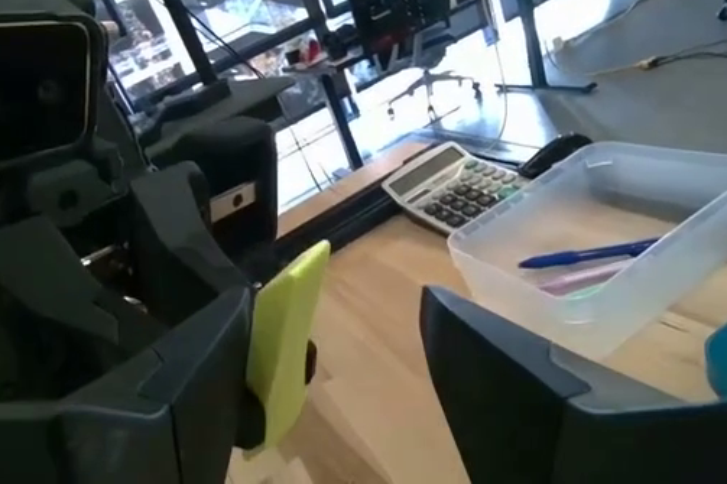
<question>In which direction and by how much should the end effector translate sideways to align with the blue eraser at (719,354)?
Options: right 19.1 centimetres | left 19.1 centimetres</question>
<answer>right 19.1 centimetres</answer>
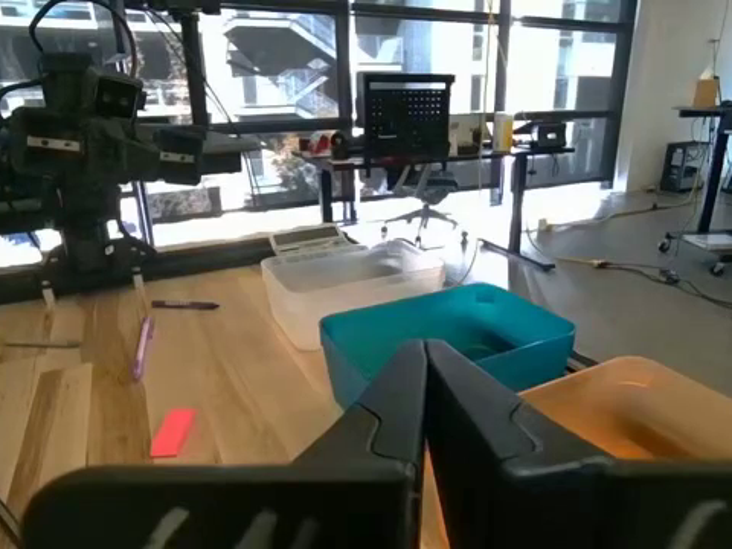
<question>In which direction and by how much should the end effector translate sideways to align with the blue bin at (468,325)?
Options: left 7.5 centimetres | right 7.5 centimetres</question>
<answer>right 7.5 centimetres</answer>
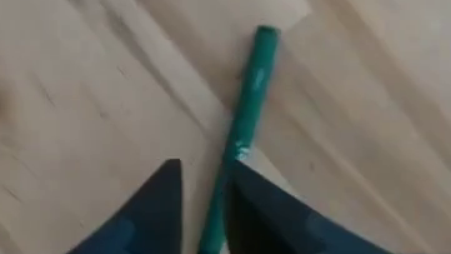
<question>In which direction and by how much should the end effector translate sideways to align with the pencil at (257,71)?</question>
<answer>Right 1.9 centimetres</answer>
